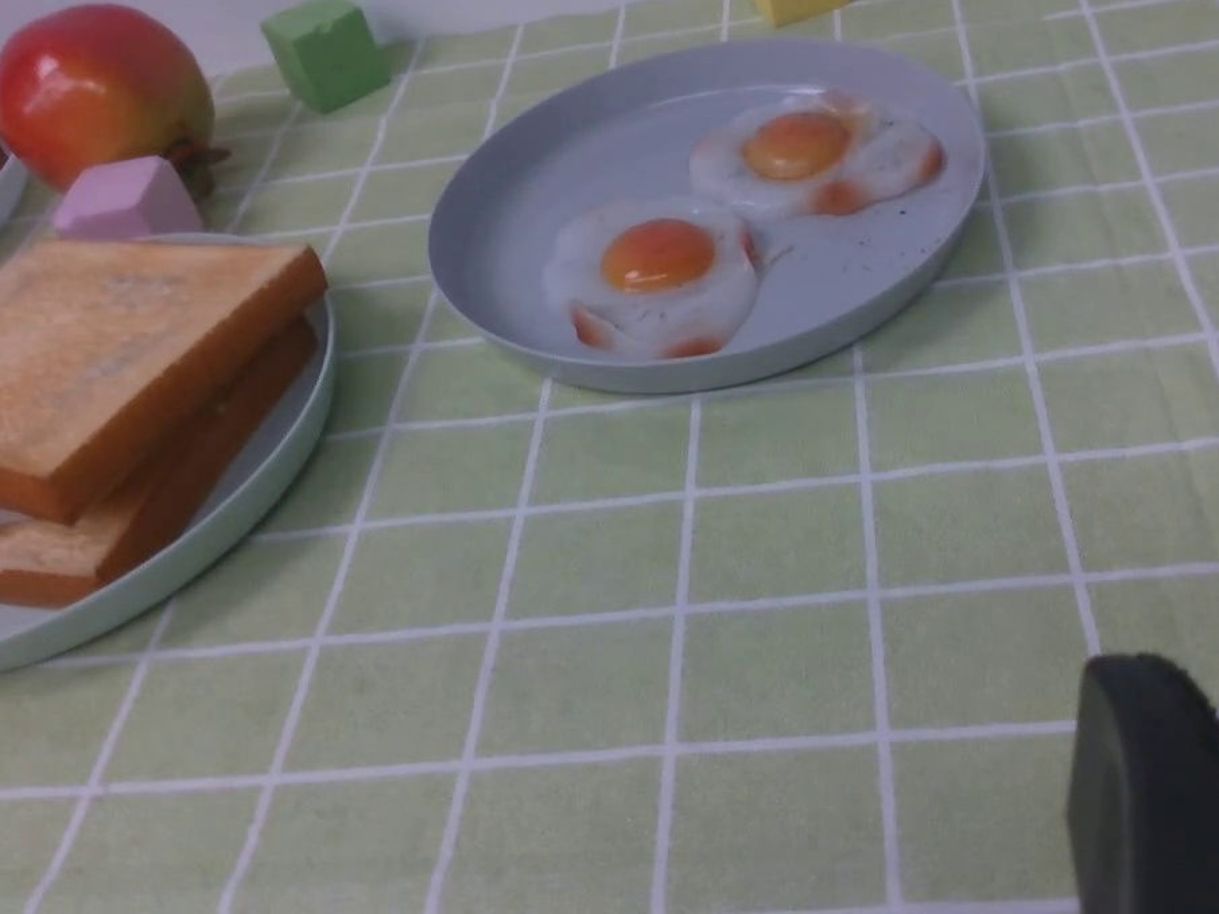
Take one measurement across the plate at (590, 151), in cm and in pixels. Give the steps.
Actual size ≈ 18.3 cm
Opposite edges: (432, 268), (984, 166)
Size in pixels = √((984 − 432)² + (268 − 166)²) = 561 px
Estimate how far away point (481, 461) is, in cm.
35.7
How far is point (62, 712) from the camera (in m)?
0.317
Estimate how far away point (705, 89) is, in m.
0.476
